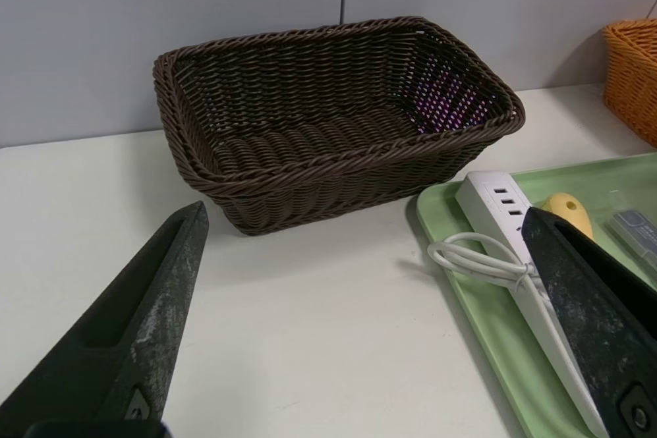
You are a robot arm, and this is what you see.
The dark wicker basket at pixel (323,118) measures 18.9 cm across.
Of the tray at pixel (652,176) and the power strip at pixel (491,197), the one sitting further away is the tray.
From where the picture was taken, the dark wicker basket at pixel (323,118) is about 48.8 cm away.
